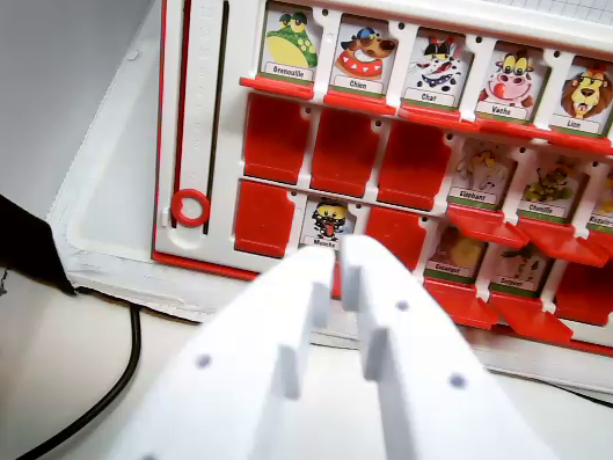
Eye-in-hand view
Between the white table near x=26, y=386 and pixel x=176, y=33, how far is it?
I'd say 18.4 cm.

Between pixel x=289, y=345 and pixel x=316, y=90, how far is it?
I'd say 13.1 cm.

Between pixel x=308, y=151 and pixel x=474, y=152, how far is it?
I'd say 7.5 cm.

Between pixel x=559, y=293 and pixel x=36, y=55, how far is it?
I'd say 27.8 cm.

